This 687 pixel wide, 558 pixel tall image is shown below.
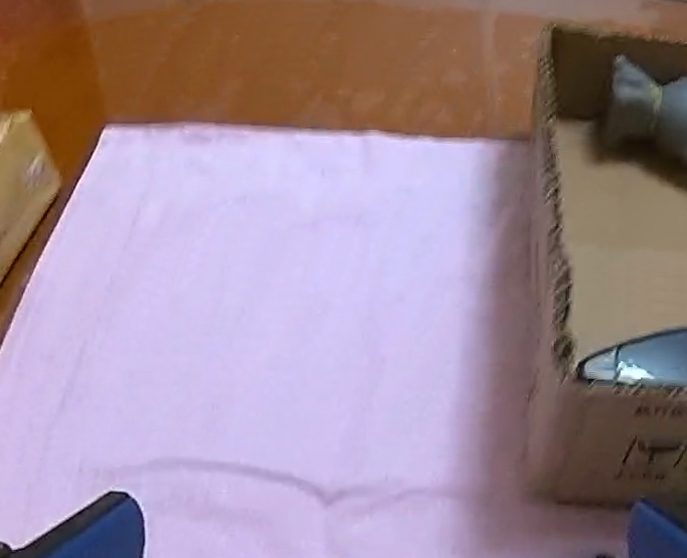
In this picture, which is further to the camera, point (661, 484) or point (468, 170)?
point (468, 170)

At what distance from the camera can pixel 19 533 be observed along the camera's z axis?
260 mm

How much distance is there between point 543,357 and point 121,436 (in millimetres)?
169

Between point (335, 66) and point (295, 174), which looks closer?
point (295, 174)

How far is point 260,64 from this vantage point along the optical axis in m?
0.492

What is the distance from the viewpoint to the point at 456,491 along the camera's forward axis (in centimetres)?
27.0

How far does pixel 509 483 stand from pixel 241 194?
0.208m

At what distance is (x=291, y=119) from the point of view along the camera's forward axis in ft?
1.458

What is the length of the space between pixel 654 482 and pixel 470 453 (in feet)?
0.237

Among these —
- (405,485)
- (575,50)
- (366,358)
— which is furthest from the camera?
(575,50)

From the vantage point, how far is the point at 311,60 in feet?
1.618

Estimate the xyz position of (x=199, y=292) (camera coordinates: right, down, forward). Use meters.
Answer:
(-0.067, 0.006, 0.346)

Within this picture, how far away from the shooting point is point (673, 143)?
36.3 cm

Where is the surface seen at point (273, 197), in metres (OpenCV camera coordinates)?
(-0.037, -0.043, 0.391)

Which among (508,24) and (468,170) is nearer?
(468,170)

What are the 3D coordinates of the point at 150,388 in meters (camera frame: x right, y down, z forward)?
(-0.082, 0.046, 0.309)

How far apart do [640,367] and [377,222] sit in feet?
0.507

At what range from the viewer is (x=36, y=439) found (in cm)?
29.1

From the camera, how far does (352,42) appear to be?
50.9 cm

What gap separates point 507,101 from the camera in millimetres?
453

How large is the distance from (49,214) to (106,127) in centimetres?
8.2

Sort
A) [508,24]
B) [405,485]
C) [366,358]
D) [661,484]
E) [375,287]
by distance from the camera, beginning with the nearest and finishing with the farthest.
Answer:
[661,484]
[405,485]
[366,358]
[375,287]
[508,24]

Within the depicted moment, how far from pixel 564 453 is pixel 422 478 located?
0.202 ft
